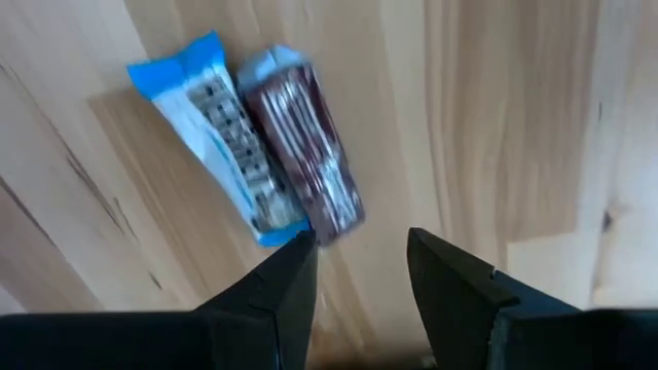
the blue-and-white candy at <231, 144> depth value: 5.0 inches
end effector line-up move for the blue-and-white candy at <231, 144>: 2.0 inches to the left / 1.0 inches up
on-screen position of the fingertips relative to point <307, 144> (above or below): Below
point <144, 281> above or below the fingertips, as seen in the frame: Below
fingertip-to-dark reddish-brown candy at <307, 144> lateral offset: 0.8 inches to the left
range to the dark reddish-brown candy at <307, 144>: 5.0 inches
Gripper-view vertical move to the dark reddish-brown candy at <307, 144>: Up
